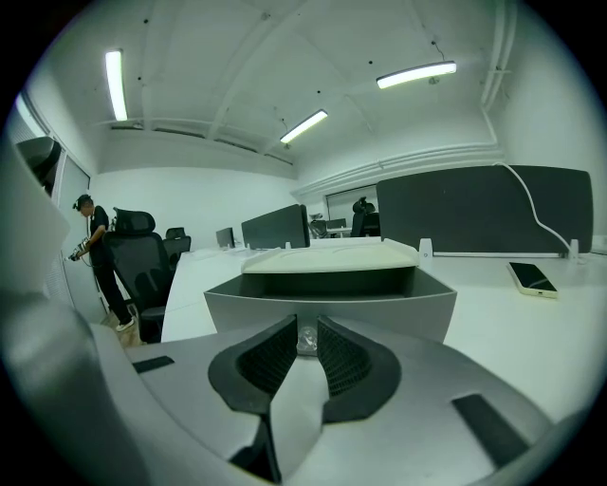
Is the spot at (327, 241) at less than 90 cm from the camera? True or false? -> false
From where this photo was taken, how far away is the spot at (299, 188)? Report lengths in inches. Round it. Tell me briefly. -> The estimated depth of the spot at (299, 188) from the camera is 164 in.
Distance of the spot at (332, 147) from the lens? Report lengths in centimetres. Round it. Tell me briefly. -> The range from the camera to the spot at (332, 147) is 346 cm.
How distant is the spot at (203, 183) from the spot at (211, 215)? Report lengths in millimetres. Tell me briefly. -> The spot at (211, 215) and the spot at (203, 183) are 764 mm apart.
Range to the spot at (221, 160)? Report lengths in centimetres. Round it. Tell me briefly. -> The spot at (221, 160) appears at a camera distance of 291 cm.
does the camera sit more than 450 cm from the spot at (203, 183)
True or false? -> false
